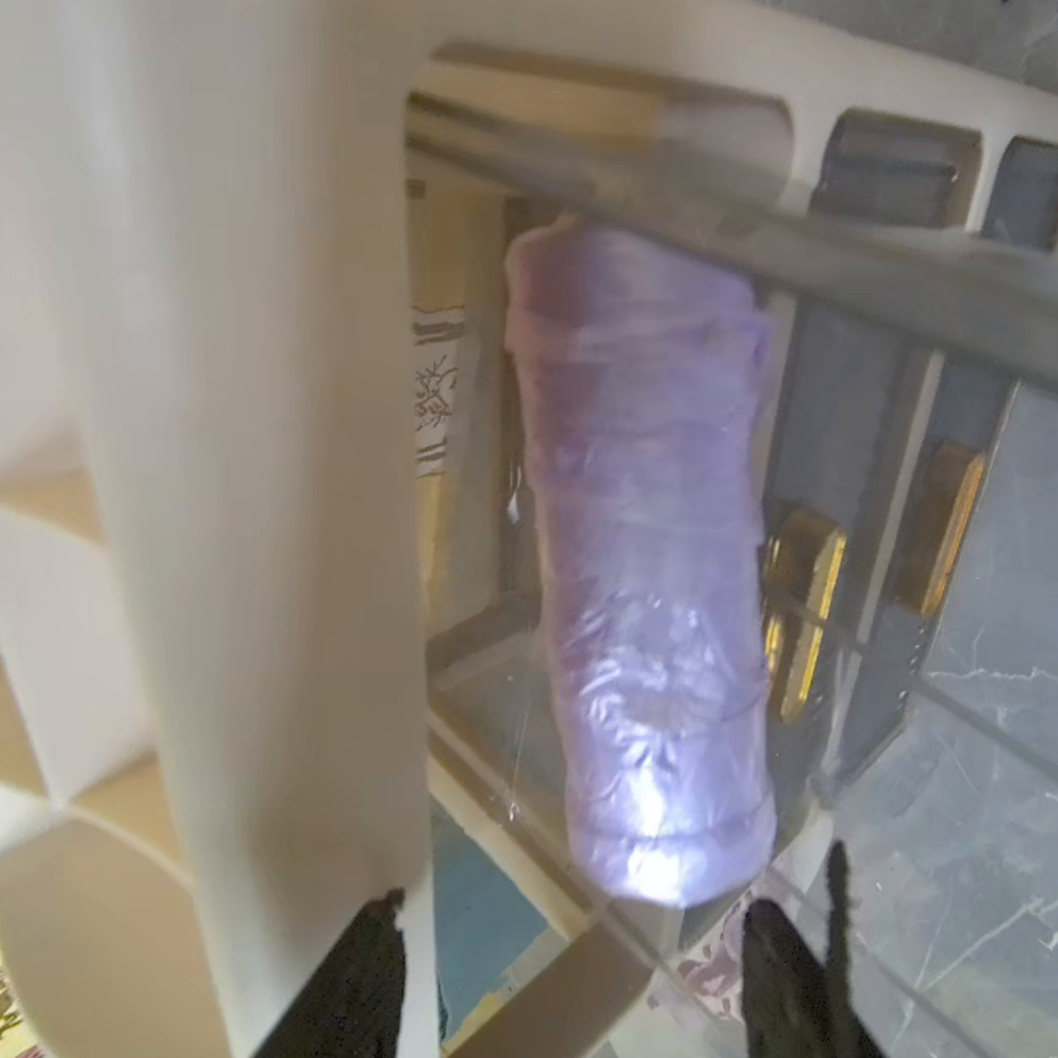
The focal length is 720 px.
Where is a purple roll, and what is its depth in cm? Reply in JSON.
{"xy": [634, 333], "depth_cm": 9.4}
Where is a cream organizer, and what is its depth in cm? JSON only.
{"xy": [60, 302], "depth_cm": 6.0}
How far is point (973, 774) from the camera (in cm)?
28.1
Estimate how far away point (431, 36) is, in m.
0.06
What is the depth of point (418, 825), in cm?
9.6
